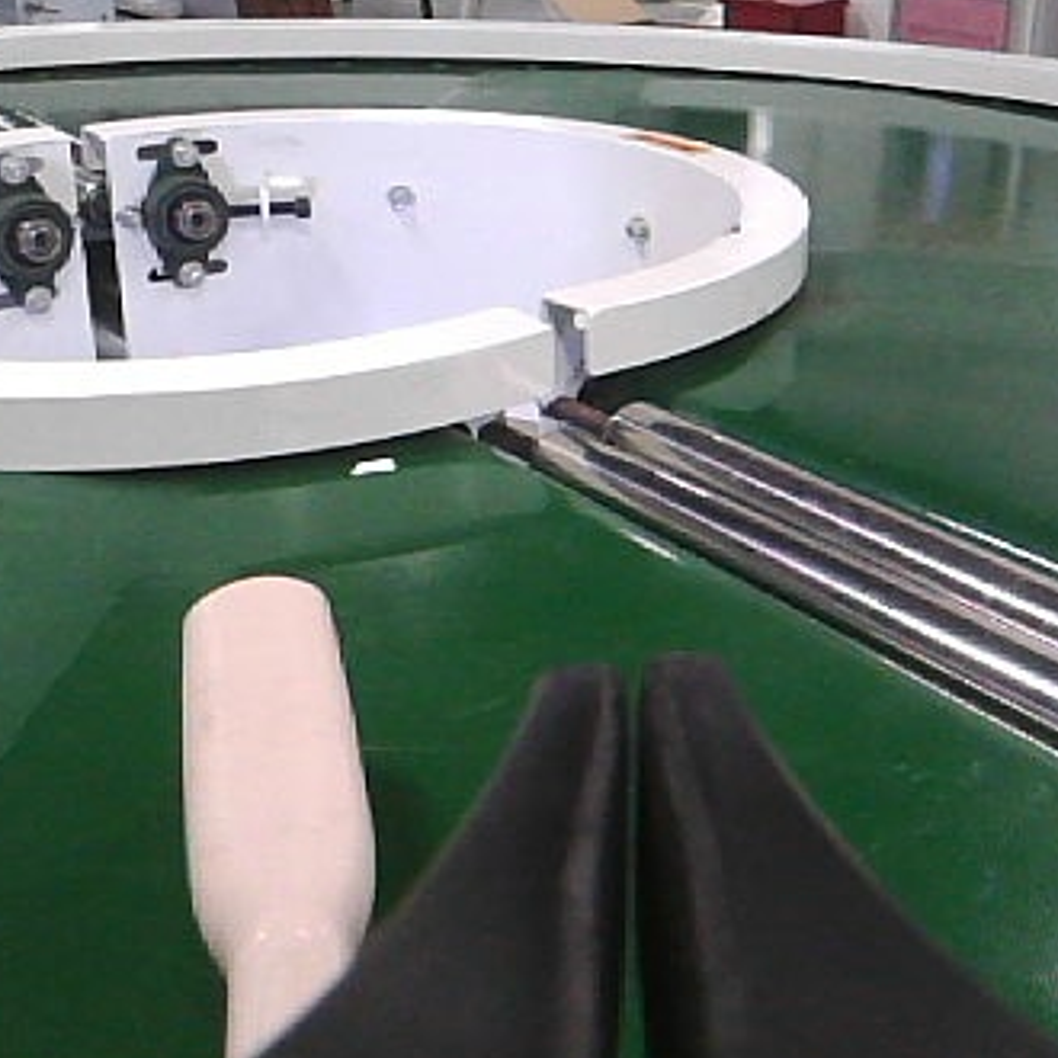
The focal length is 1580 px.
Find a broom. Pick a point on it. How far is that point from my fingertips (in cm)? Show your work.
Where the fingertips would meet: pixel (618, 777), depth: about 12.0 cm
Broom: pixel (274, 790), depth: about 33.2 cm
Ahead = object depth - fingertip depth = 33.2 - 12.0 = 21.2 cm
Right of the fingertips: about -7.2 cm
Down from the fingertips: about 5.5 cm
Distance = sqrt(ahead^2 + right^2 + down^2) = sqrt(21.2^2 + (-7.2)^2 + 5.5^2) = 23.1 cm
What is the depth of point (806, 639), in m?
0.513
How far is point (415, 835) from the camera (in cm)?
41.5
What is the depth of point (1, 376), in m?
0.629
